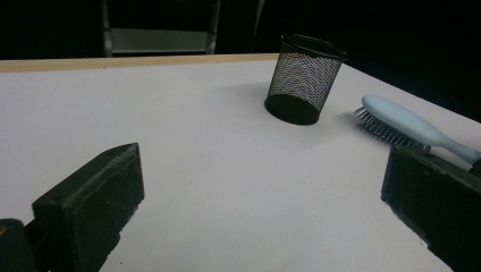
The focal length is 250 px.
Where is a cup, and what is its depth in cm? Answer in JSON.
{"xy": [311, 58], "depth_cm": 28.8}
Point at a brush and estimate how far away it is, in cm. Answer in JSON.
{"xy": [398, 126], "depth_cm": 33.3}
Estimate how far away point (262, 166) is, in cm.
25.4
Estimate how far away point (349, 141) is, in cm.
33.5
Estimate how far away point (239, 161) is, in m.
0.25
